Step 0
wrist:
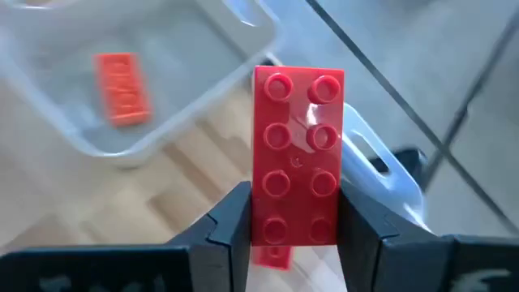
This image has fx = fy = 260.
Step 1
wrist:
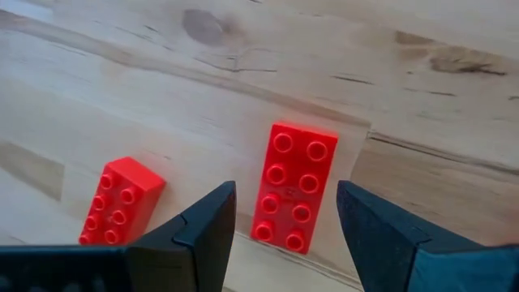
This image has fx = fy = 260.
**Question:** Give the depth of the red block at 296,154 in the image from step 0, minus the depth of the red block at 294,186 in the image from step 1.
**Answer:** -39 millimeters

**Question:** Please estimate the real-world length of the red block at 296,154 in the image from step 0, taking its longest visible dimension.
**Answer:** about 61 millimeters

